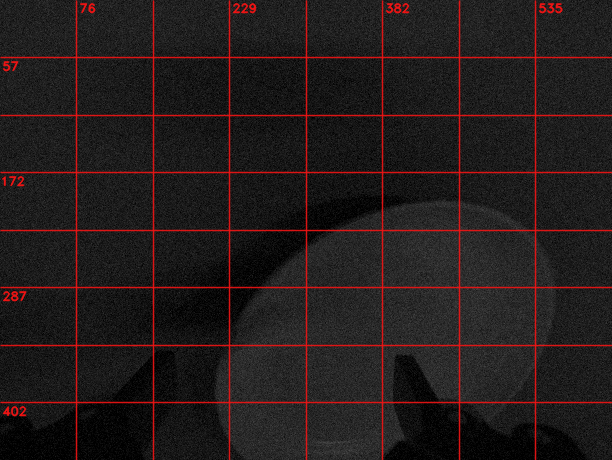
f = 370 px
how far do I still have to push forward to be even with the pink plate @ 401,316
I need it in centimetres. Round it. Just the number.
6
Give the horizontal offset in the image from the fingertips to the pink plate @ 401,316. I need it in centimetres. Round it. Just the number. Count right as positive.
7
